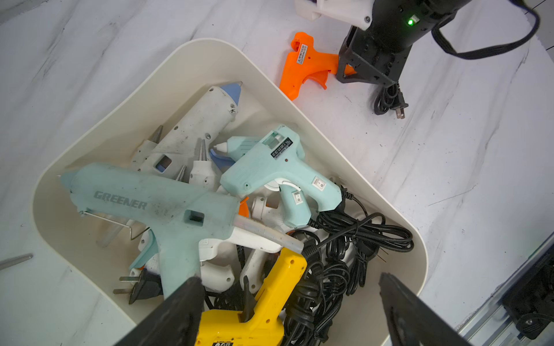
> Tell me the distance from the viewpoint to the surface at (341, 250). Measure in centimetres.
25 centimetres
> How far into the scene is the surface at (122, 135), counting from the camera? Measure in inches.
8 inches
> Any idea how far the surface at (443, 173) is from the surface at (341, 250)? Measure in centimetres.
22 centimetres
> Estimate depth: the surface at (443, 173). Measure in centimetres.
31 centimetres
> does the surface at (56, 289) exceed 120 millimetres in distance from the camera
yes
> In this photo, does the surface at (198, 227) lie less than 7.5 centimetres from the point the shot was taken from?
no
